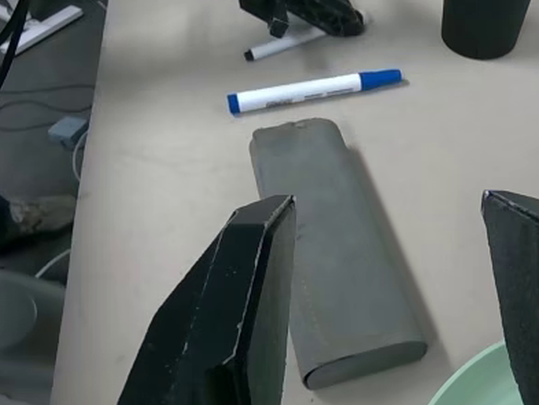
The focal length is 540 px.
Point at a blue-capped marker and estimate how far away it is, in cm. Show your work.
Pixel: (292, 94)
Edge pixels: (229, 104), (401, 76)
Size in the image = sqrt((401 - 229)^2 + (104 - 76)^2) = 174 px
Real size: about 12.3 cm
Depth = focal length * real size / size in the image = 540 * 12.3 / 174 = 38.2 cm
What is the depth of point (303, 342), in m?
0.233
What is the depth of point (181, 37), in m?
0.440
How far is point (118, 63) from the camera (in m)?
0.416
